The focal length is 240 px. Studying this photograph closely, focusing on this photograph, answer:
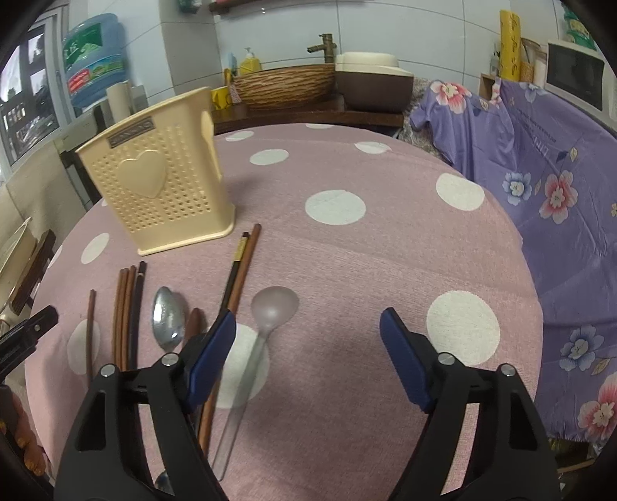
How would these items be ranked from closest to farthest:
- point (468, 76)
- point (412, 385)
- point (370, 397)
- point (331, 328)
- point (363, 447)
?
point (412, 385), point (363, 447), point (370, 397), point (331, 328), point (468, 76)

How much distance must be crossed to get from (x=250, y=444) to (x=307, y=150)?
1.382 feet

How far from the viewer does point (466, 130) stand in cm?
50.7

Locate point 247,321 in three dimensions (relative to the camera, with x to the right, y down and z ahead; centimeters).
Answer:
(-4.8, 5.7, 17.9)

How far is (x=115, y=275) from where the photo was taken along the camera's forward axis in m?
0.23

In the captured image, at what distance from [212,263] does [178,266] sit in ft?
0.14

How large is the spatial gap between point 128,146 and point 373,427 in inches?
11.50

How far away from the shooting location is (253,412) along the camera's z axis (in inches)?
5.02

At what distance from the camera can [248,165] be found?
0.38m

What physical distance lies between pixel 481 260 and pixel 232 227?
10.72 inches

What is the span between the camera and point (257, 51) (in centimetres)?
82.0

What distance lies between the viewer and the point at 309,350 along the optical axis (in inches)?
6.22

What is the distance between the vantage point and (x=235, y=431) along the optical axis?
0.385ft

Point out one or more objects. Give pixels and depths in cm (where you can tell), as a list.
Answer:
- cream perforated utensil holder (162,192): 19.9 cm
- metal spoon (168,320): 16.6 cm
- wicker basin (285,84): 60.6 cm
- purple floral cloth (548,200)
- clear plastic spoon (270,308)
- single brown chopstick (90,335)

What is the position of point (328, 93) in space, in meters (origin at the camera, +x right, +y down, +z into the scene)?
(0.074, -0.553, 0.711)

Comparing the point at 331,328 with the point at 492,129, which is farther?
the point at 492,129

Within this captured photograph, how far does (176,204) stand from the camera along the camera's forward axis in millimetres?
212

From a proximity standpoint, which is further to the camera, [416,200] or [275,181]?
[275,181]
